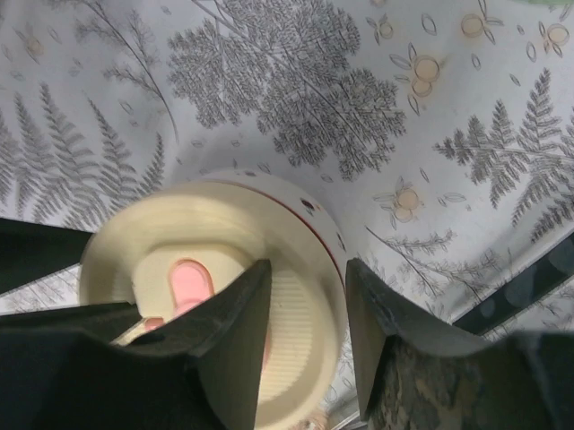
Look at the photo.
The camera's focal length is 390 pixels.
Query: Estimate depth: the spot at (307,207).
Result: 17.4 centimetres
Query: Out of the spot at (222,262) and the spot at (126,185), which is closer in?
Result: The spot at (222,262)
Query: Guess how far the spot at (567,78) is from the lens.
Result: 15.4 centimetres
Query: depth of the spot at (286,83)
Result: 18.5 centimetres
Query: how far apart the spot at (126,185) and the spot at (307,207)
Result: 11.3 centimetres
